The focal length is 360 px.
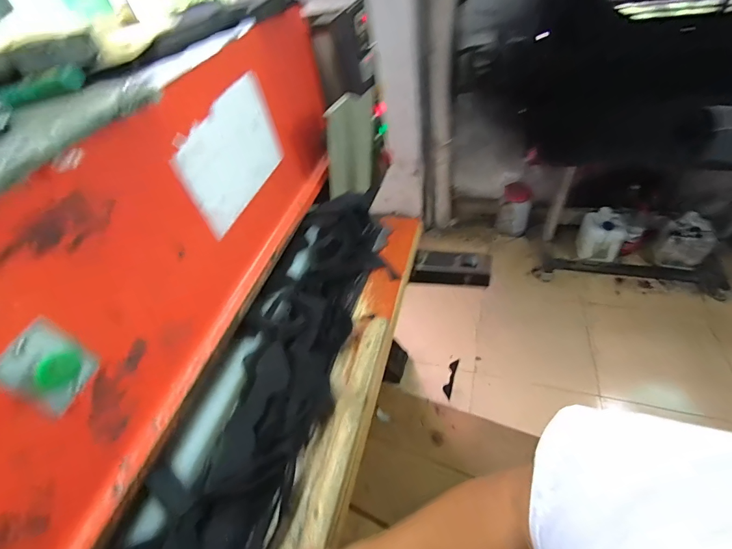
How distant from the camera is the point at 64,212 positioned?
367 millimetres

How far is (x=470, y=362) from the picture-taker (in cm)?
169.3

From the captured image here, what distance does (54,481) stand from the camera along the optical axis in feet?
1.286

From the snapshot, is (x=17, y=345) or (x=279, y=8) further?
(x=279, y=8)

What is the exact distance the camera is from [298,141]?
81.0 centimetres

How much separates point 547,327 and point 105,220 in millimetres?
1844

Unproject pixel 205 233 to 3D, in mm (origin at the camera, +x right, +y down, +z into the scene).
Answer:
(-249, -63, 562)

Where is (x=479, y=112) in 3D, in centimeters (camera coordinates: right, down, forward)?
(60.1, -85.9, 192.3)

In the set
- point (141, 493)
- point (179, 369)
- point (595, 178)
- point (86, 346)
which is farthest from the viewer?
point (595, 178)

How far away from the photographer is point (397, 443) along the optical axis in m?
1.360

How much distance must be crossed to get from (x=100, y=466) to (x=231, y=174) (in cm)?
44.1

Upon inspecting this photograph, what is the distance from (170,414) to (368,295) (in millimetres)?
372

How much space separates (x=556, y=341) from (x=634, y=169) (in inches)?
36.37

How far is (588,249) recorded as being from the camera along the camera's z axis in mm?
1917

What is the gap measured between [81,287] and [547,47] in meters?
1.957

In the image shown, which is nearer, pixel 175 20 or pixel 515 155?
pixel 175 20

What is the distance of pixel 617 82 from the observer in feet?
5.360

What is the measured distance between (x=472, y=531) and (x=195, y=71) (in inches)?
28.71

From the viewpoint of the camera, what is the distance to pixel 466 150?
206.2cm

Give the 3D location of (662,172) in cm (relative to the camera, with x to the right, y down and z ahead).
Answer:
(137.0, -47.0, 167.6)

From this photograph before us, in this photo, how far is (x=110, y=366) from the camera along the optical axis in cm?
44.3

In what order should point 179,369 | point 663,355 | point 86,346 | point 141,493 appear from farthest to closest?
1. point 663,355
2. point 179,369
3. point 141,493
4. point 86,346

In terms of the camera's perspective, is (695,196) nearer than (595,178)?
Yes
